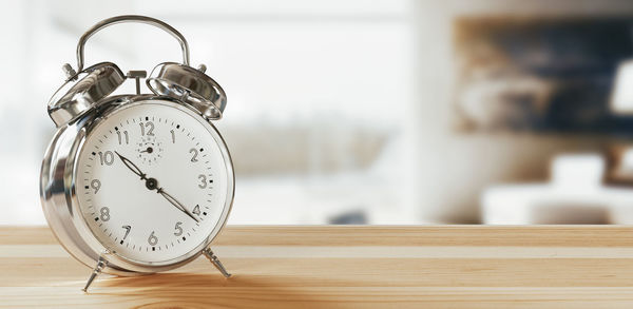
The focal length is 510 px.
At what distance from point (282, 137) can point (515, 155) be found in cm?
202

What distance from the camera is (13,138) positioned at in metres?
3.78

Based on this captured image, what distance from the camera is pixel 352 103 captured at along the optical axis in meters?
4.50

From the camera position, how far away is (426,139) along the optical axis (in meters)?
4.25

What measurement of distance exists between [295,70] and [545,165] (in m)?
2.26

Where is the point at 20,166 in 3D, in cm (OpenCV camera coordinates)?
(-224, 9, 387)

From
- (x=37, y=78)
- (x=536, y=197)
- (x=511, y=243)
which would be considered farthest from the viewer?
(x=37, y=78)

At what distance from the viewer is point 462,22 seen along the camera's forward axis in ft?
13.9

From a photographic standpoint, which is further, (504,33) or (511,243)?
(504,33)

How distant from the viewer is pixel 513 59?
4.28m

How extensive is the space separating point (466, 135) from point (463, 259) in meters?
3.97

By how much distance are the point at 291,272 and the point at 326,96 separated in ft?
13.6

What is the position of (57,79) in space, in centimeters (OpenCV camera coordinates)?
(-209, -60, 412)

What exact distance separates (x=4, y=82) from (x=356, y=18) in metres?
2.75

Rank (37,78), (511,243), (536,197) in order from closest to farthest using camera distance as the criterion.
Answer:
(511,243)
(536,197)
(37,78)

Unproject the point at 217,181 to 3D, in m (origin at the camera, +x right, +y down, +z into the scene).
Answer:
(-0.08, 0.02, 0.41)

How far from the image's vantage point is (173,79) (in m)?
0.39

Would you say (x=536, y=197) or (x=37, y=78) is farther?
(x=37, y=78)

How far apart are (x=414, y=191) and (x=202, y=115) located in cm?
404

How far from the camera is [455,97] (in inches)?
166

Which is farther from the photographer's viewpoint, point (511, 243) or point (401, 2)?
point (401, 2)

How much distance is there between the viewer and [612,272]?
40 centimetres

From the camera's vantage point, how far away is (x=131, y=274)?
0.40 metres
